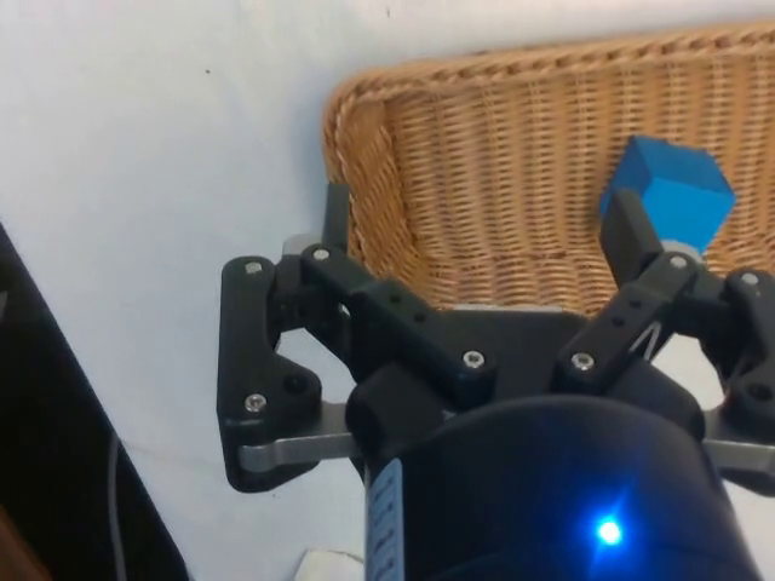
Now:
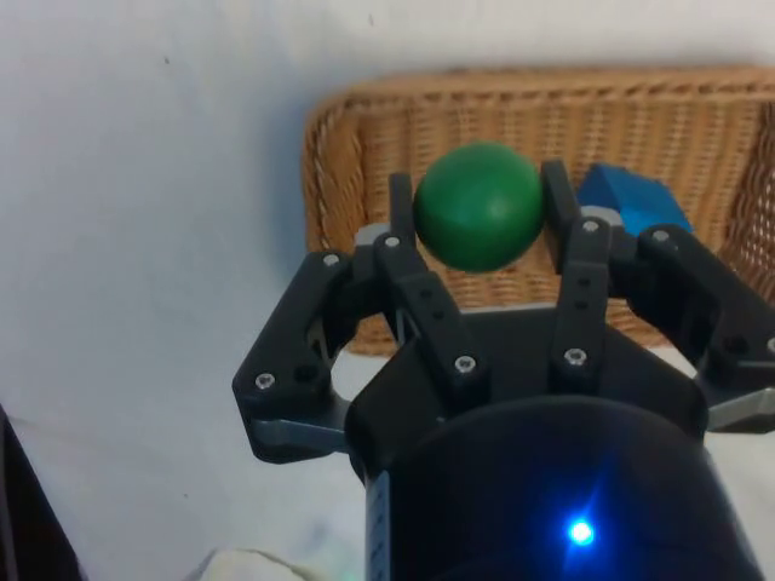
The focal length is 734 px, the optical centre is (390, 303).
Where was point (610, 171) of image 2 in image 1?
[648, 143]
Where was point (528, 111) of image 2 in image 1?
[554, 88]
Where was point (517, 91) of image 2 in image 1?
[524, 63]
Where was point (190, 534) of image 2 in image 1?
[279, 536]
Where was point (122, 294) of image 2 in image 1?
[192, 298]
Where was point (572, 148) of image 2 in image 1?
[605, 122]
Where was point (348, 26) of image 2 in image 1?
[367, 22]
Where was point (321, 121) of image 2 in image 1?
[336, 110]
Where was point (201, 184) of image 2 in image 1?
[250, 188]
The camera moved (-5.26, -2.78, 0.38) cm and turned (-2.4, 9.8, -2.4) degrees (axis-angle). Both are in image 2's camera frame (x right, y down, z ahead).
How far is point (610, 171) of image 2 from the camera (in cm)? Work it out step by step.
In image 1: (648, 143)
Lens distortion: small
Corrected for the turn = (648, 143) rotated by (2.4, -9.8, 2.4) degrees = (522, 126)
Parallax in x = 522 - 610 = -88 px
Pixels from centre = 522 - 390 = 132 px
Depth = (focal length * move right - pixels from centre * move ahead) / parallax = (734 * (-5.26) - 132 * 0.38) / (-88) = (-3860.84 - 50.16) / (-88) = -3911 / (-88) = 44.4 cm
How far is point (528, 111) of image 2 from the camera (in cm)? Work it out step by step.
In image 1: (554, 88)
Lens distortion: small
Corrected for the turn = (554, 88) rotated by (2.4, -9.8, 2.4) degrees = (436, 64)
Parallax in x = 436 - 528 = -92 px
Pixels from centre = 436 - 390 = 46 px
Depth = (focal length * move right - pixels from centre * move ahead) / parallax = (734 * (-5.26) - 46 * 0.38) / (-92) = (-3860.84 - 17.48) / (-92) = -3878.32 / (-92) = 42.2 cm
